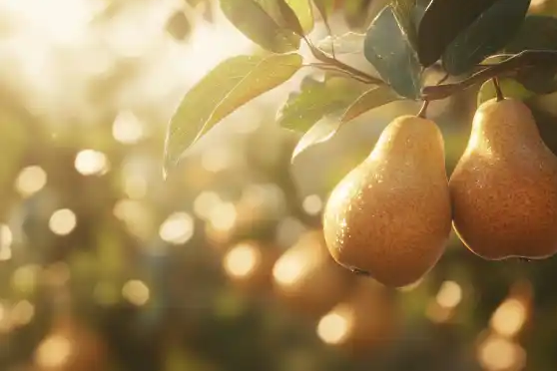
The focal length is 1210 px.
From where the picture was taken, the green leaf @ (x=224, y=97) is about 0.675 m away.
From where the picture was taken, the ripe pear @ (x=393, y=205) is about 0.682 m away.
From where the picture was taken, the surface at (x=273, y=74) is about 0.679 m away.
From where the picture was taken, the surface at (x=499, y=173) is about 0.690 m away.
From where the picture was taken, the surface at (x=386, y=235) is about 0.676 m away.
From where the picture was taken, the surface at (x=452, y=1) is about 0.651 m away.
